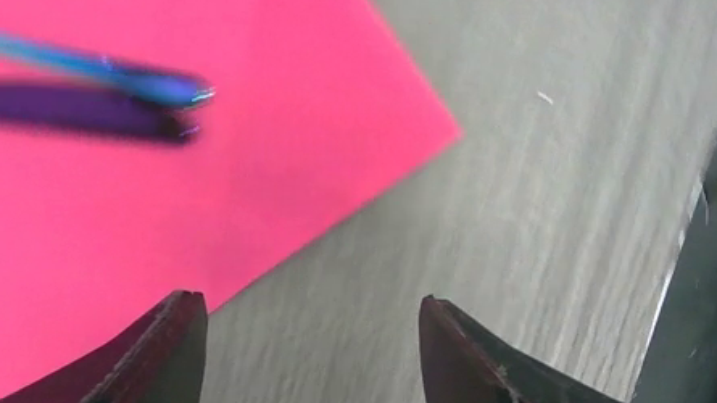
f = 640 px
Compute the distance along the gripper's forward axis from the finger tips to the iridescent spoon. Answer: I'd say 98 mm.
Tell me which way, left or right, the TCP should go for the iridescent spoon. Answer: From what I can see, left.
